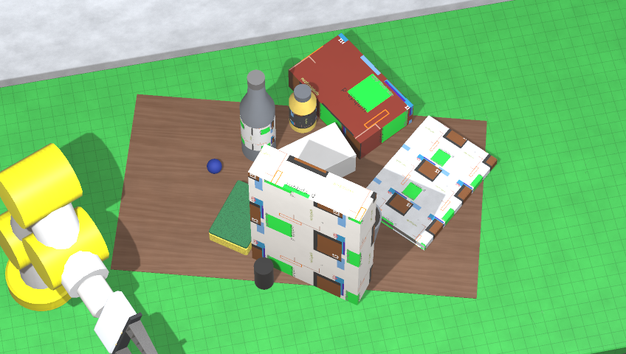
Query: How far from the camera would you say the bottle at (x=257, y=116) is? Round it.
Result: about 12 feet
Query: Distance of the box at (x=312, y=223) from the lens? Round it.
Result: about 12 feet
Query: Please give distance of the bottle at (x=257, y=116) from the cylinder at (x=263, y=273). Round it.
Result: about 1 foot
